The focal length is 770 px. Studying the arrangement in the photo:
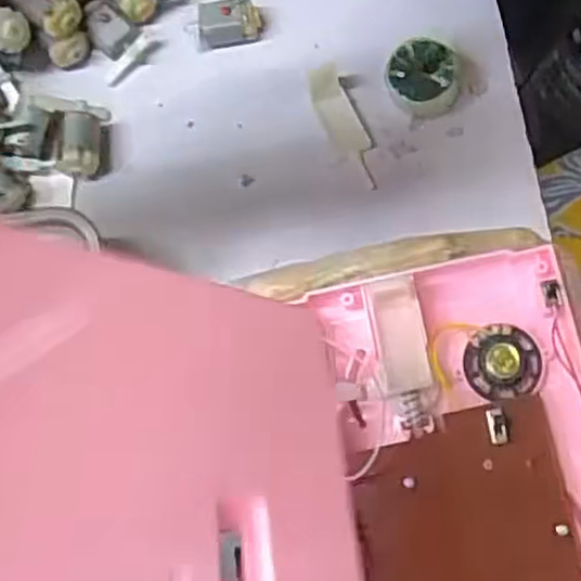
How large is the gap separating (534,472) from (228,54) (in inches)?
9.22

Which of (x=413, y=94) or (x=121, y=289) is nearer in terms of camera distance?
(x=121, y=289)

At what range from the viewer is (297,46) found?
370 millimetres

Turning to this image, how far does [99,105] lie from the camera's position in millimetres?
376

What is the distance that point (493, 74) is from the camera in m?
0.349

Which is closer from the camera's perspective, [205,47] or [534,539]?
[534,539]

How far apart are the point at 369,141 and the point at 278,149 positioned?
4.2 centimetres

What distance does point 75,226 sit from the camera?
1.023ft

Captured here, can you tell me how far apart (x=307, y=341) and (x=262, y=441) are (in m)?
0.027

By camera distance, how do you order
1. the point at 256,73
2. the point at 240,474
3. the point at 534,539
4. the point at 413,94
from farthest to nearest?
the point at 256,73
the point at 413,94
the point at 534,539
the point at 240,474

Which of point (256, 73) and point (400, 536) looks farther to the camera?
point (256, 73)

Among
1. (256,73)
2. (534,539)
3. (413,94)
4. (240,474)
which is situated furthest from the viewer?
(256,73)

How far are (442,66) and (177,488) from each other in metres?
0.252

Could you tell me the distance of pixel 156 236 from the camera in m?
0.354

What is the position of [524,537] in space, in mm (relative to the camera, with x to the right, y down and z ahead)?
(80, 84, 267)

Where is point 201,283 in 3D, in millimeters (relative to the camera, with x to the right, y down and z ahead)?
(-18, -2, 163)

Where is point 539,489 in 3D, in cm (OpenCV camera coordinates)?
(8.7, 6.9, 26.9)

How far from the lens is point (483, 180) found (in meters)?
0.334

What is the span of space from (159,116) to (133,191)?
0.130 ft

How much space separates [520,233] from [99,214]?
187mm

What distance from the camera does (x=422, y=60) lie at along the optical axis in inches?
13.33

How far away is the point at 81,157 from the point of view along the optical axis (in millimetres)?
352

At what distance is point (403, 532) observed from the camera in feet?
0.901
